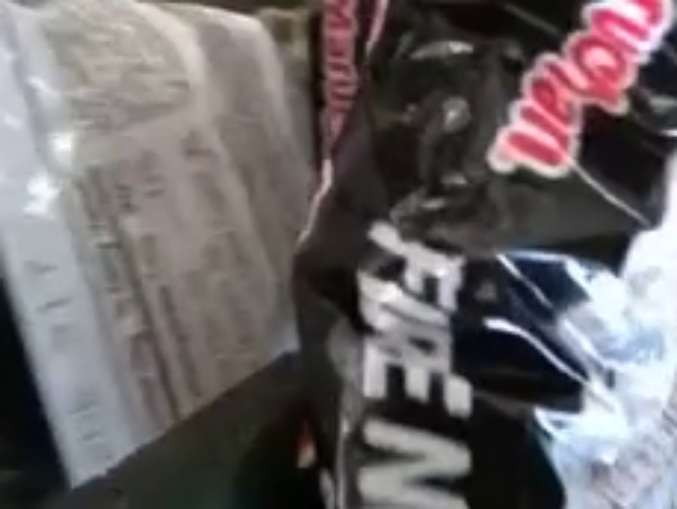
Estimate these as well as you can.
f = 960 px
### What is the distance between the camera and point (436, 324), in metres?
Around 0.071 m.

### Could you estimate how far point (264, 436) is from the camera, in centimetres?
About 8.4 cm.

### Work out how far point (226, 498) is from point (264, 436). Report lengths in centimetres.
roughly 1.1 cm

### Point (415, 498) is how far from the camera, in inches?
I'd say 2.9 in.

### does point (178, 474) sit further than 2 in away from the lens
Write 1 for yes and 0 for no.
1

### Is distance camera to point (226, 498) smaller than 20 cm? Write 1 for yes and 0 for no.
1

